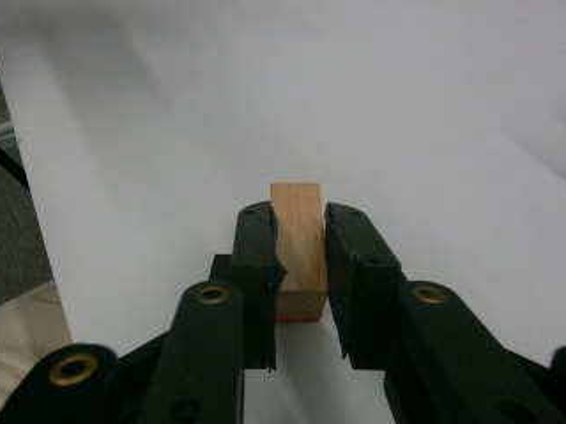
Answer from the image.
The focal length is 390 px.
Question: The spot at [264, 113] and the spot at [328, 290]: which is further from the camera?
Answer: The spot at [264, 113]

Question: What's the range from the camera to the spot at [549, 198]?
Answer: 5.8 inches

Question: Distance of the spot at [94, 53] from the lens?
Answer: 7.7 inches

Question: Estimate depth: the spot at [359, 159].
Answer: 6.2 inches

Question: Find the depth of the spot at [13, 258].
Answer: 36.4 inches

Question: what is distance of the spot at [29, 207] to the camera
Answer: 39.5 inches

